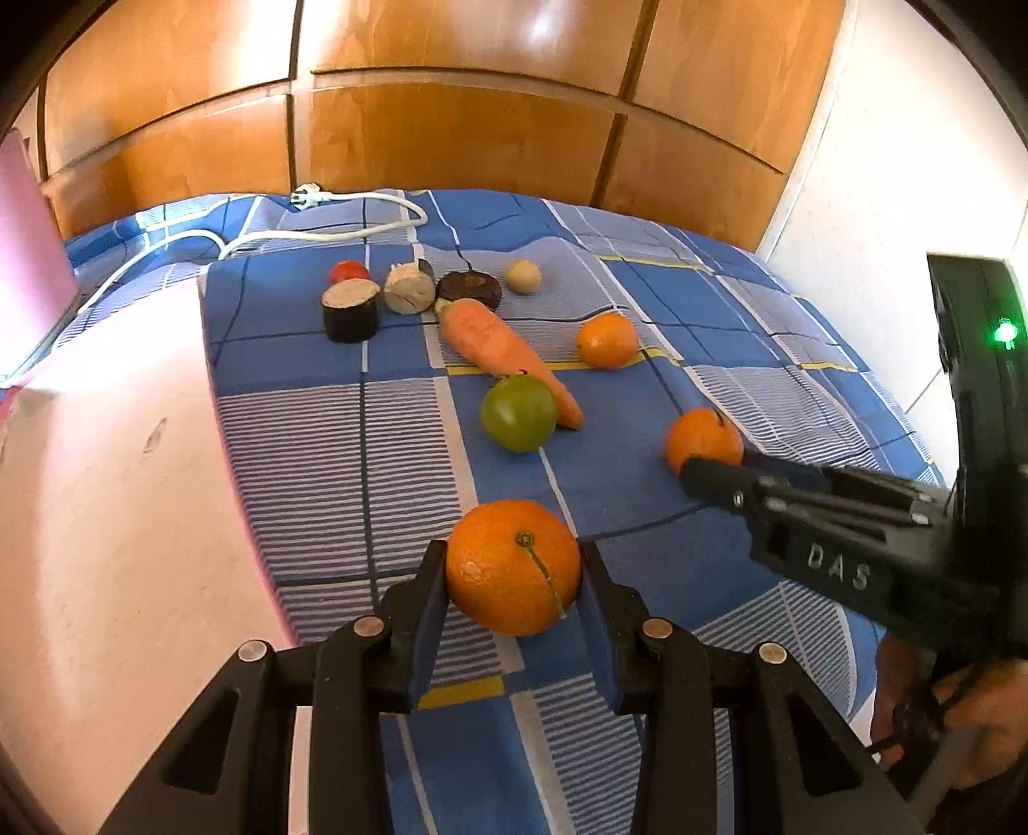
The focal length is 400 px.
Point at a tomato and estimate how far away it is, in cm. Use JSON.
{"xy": [519, 407], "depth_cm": 16.3}
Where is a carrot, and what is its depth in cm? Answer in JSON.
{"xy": [469, 325], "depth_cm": 19.8}
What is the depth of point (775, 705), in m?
0.048
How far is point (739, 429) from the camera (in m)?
0.215
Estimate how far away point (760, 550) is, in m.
0.094
